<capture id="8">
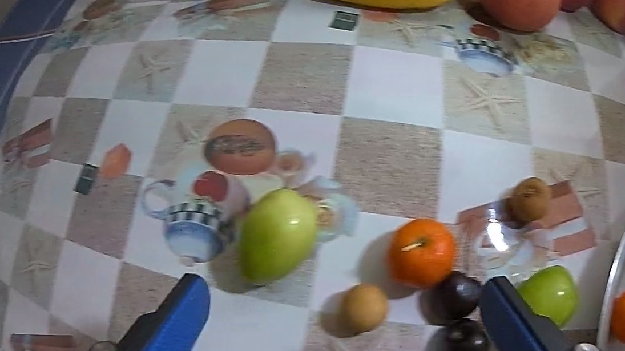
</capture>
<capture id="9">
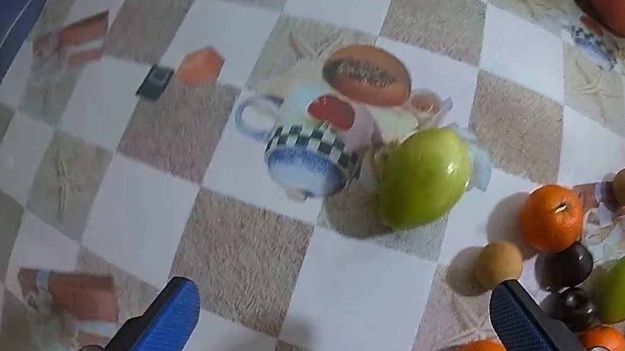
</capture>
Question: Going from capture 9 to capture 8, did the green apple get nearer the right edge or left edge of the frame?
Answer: left edge

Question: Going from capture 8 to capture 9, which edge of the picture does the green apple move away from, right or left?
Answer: left

